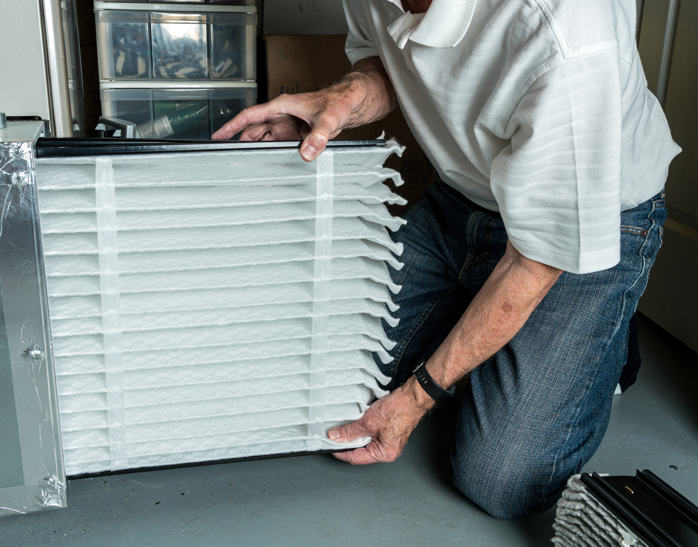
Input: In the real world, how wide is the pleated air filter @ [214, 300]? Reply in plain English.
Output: It measures about 0.51 meters.
